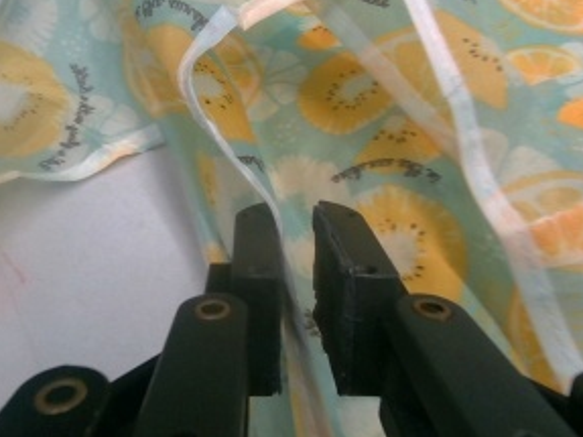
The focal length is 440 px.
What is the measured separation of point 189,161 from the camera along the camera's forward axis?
16.4cm

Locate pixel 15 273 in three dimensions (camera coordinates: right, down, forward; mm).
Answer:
(-98, 20, 149)

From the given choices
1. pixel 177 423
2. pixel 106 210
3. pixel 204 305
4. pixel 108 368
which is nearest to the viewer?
pixel 177 423

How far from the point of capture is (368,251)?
8.5cm

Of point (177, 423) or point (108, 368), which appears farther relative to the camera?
point (108, 368)

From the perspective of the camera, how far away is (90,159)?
0.168m

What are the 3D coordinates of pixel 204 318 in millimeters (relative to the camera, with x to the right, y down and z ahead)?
(-14, 16, 68)

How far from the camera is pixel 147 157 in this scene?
0.565ft

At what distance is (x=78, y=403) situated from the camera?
2.12 inches

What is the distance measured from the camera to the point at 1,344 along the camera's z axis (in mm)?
139

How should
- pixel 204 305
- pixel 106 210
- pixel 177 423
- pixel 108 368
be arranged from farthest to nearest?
1. pixel 106 210
2. pixel 108 368
3. pixel 204 305
4. pixel 177 423

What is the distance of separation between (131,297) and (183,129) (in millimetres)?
66

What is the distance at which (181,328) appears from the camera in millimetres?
65

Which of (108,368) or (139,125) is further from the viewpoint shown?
(139,125)

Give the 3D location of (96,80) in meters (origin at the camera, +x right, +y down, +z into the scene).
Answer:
(-0.082, -0.058, 0.179)

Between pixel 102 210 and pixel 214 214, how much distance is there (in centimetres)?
4.5

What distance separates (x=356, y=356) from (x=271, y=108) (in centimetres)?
11.9

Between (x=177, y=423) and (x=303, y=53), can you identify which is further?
(x=303, y=53)

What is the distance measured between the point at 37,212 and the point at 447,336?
15.3 centimetres

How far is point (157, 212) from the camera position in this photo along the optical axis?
6.36 inches

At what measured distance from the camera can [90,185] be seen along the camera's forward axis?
16.6 cm

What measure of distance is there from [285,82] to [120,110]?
0.225ft

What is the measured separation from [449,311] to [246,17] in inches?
4.19
